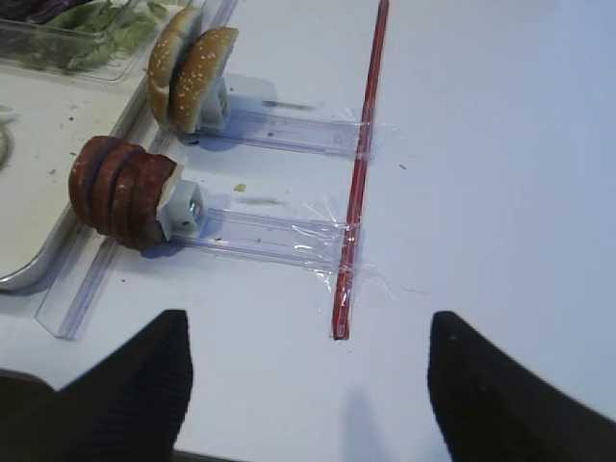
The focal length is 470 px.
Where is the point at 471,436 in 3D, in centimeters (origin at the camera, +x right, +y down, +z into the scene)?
(2.7, 3.7, 8.1)

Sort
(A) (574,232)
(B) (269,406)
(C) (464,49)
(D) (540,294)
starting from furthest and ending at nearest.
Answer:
1. (C) (464,49)
2. (A) (574,232)
3. (D) (540,294)
4. (B) (269,406)

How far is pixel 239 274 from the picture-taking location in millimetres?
323

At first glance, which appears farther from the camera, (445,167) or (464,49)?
(464,49)

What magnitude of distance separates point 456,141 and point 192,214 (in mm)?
232

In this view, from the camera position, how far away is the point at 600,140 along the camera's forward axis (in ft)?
1.35

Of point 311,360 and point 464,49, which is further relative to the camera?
point 464,49

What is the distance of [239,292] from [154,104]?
15.0cm

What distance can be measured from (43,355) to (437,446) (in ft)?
0.88

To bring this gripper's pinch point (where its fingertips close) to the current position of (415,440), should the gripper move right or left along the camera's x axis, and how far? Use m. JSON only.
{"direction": "right", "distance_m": 0.059}

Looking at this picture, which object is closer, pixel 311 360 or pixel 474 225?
pixel 311 360

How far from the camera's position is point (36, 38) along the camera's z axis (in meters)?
0.42

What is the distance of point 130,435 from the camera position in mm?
74

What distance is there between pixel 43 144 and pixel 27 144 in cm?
1.3

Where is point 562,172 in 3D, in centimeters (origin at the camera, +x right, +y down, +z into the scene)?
(20.6, -3.6, 38.7)

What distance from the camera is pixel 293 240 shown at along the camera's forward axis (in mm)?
341

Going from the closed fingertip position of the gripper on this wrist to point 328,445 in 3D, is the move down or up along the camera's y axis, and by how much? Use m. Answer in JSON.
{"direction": "down", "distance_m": 0.094}

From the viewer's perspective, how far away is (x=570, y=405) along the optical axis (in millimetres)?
78

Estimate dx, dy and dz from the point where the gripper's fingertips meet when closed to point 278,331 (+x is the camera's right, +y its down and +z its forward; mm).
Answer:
(-20, 41, 181)

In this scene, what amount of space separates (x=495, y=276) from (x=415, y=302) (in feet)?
0.20

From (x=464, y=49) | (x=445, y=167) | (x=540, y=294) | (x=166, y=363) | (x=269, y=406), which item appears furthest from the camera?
(x=464, y=49)

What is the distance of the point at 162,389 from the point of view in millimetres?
87

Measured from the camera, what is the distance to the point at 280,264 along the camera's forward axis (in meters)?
0.33

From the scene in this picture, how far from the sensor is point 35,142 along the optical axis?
0.39 meters

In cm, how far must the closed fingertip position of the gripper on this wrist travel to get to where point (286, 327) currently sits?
18.7

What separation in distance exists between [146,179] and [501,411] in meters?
0.26

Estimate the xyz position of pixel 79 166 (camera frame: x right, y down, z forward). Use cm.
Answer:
(-13.9, -3.0, 28.4)
